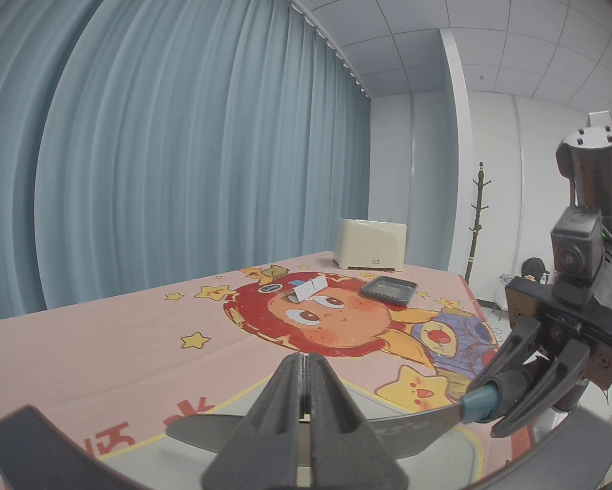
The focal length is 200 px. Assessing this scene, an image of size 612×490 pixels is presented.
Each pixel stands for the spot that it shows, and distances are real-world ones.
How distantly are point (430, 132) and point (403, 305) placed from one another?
2956 mm

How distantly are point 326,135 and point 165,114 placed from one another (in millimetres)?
1401

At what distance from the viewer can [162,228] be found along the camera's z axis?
0.755m

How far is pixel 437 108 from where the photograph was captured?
216.0 centimetres

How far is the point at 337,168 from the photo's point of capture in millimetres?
1969

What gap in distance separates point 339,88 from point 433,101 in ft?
4.880

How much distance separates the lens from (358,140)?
2345mm

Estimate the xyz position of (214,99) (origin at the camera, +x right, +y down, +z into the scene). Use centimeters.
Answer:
(-46.5, -76.0, 84.4)

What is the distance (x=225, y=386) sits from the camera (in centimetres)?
15.0

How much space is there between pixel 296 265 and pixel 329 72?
2.108 metres

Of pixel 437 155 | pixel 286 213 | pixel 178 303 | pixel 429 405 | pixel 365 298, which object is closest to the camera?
pixel 429 405

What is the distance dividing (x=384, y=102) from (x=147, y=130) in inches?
124.37

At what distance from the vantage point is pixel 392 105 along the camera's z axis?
250.3 cm

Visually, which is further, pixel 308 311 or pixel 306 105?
pixel 306 105

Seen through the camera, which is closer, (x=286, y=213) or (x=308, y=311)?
(x=308, y=311)

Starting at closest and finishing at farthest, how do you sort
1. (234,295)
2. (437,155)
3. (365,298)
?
1. (234,295)
2. (365,298)
3. (437,155)

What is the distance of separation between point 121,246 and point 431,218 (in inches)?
118.47

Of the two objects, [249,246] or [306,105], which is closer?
[249,246]

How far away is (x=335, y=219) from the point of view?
81.35 inches

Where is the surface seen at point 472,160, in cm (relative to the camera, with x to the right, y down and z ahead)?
(152.6, -79.1, 144.2)

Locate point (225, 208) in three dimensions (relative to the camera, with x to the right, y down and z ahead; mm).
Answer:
(-427, -199, 1007)

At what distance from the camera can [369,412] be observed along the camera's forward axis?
0.131 meters

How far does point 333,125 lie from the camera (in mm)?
1815
